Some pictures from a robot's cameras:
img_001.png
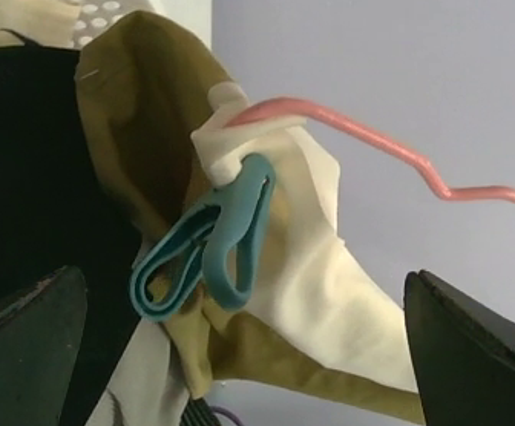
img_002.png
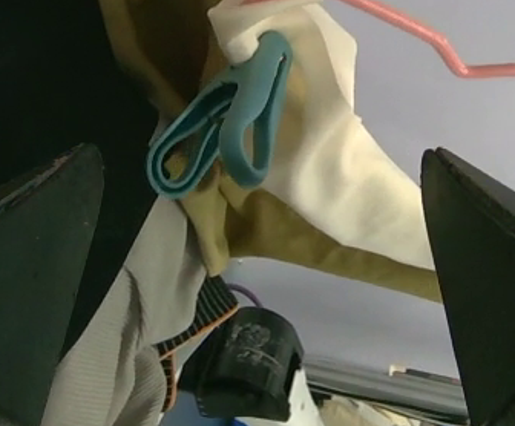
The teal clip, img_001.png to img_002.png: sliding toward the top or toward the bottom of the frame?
Toward the top
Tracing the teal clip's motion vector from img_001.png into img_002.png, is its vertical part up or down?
Up
